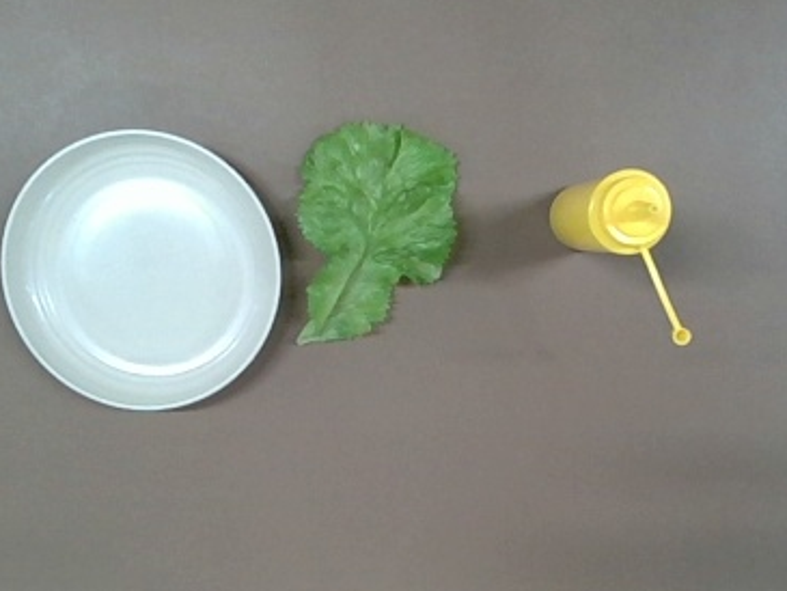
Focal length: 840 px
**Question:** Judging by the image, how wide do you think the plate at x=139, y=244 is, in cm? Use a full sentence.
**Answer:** From the image, the width of the plate at x=139, y=244 is estimated at 20.1 cm.

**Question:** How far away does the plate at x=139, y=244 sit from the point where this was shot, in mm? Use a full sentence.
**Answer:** The distance between the lens and the plate at x=139, y=244 is 608 mm.

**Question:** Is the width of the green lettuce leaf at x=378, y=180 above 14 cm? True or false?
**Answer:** false

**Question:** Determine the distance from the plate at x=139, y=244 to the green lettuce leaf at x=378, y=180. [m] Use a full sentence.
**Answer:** Measured point to point, the plate at x=139, y=244 and the green lettuce leaf at x=378, y=180 are 0.182 m apart.

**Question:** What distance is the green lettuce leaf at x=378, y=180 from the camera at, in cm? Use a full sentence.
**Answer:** The green lettuce leaf at x=378, y=180 appears at a camera distance of 58.6 cm.

